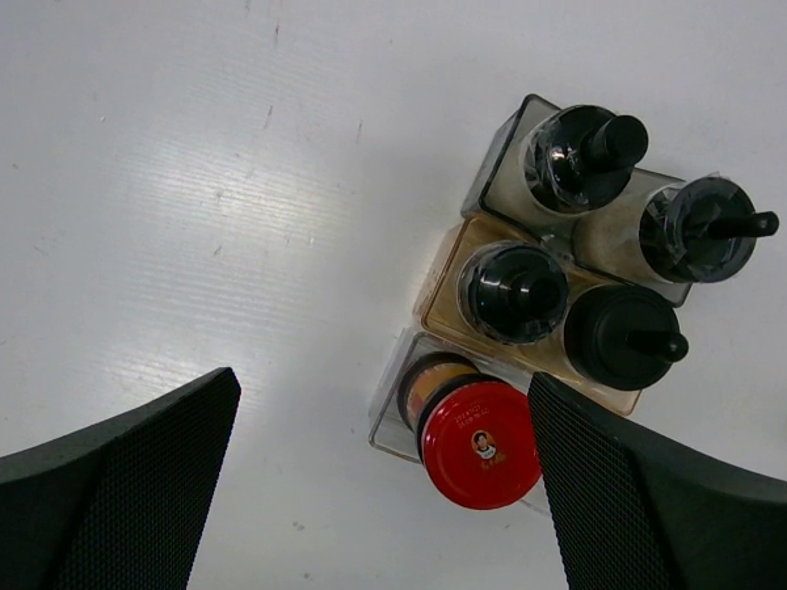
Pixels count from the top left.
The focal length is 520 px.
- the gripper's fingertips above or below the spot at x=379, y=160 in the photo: below
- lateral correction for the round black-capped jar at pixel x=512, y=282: right 2.5 inches
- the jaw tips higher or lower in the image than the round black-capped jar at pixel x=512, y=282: lower
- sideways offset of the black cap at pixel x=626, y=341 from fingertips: right 5.1 inches
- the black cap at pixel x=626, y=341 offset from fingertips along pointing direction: 3.6 inches
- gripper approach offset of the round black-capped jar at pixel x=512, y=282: 4.1 inches
